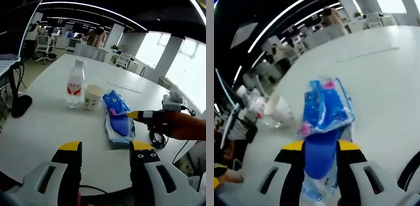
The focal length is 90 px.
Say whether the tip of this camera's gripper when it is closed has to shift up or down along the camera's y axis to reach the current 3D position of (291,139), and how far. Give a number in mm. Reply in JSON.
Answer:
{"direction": "down", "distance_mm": 43}

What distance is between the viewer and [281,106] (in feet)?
0.672

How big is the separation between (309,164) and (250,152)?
332 millimetres

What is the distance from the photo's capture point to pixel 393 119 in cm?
11.5

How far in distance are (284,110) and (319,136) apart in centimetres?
10.4

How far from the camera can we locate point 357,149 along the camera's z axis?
3.12 inches

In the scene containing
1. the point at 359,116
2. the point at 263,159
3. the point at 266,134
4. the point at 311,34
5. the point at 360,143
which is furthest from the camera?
the point at 311,34

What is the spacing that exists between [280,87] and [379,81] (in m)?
0.530

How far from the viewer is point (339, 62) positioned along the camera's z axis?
340 millimetres

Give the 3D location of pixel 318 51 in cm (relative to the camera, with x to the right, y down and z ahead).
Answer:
(1.5, -40.4, 63.8)

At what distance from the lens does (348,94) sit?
212 mm

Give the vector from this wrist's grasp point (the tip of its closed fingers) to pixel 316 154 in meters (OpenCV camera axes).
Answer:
(-0.015, 0.043, 0.019)

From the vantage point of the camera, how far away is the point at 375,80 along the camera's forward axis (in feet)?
0.623

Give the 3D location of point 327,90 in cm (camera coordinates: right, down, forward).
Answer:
(2.3, -2.8, 19.7)

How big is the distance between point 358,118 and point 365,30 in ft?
2.868

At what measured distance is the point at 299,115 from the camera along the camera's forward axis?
25.8 centimetres

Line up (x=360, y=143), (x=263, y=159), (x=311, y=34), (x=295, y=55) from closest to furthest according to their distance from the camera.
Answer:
1. (x=360, y=143)
2. (x=263, y=159)
3. (x=311, y=34)
4. (x=295, y=55)

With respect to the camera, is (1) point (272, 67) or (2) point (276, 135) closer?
(2) point (276, 135)

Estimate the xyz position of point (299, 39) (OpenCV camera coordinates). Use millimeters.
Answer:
(-635, -2356, 2736)

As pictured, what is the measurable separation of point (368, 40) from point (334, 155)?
0.560 m

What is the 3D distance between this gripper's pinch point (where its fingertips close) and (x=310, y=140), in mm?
57

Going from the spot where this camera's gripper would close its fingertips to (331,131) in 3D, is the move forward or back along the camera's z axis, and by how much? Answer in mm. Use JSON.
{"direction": "forward", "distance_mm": 35}

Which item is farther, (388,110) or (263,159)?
(263,159)

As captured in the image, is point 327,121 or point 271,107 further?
point 271,107

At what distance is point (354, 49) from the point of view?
0.363m

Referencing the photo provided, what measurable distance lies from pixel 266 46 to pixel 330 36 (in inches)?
143.29

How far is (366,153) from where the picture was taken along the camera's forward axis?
11.2 centimetres
